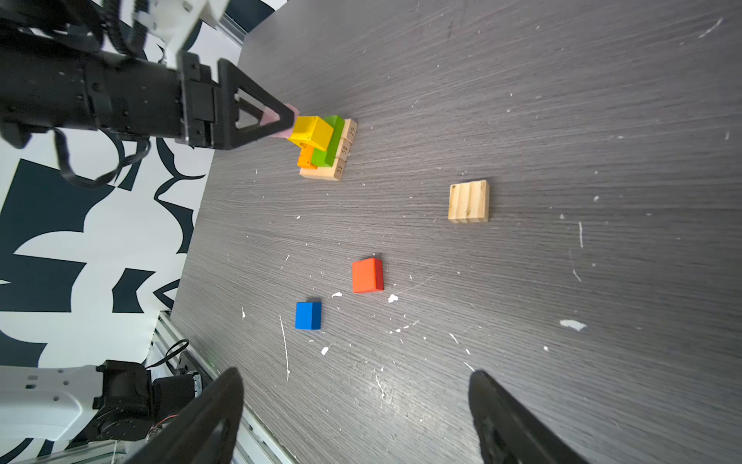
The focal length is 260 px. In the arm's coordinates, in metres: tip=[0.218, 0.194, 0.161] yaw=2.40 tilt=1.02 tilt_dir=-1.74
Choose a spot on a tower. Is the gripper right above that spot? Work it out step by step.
Tower: at (325, 148)
Going straight down, the gripper lands at: (479, 353)
Gap right in the picture ≈ -0.131 m
Gap up in the picture ≈ 0.210 m
Picture right, in the arm's axes = (cos(yaw), sin(yaw)) = (cos(2.40), sin(2.40)) = (-0.737, 0.675)
Picture up, in the arm's axes = (-sin(yaw), cos(yaw)) = (-0.675, -0.737)
Move = gap right · picture right + gap up · picture up = -0.131 · (-0.737, 0.675) + 0.210 · (-0.675, -0.737) = (-0.045, -0.243) m
Target = tip + move = (0.218, 0.194) + (-0.045, -0.243) = (0.173, -0.049) m
Length of the move = √((-0.045)² + (-0.243)²) = 0.247 m
Lined up (within 0.02 m)? 0.247 ≥ 0.02, so no
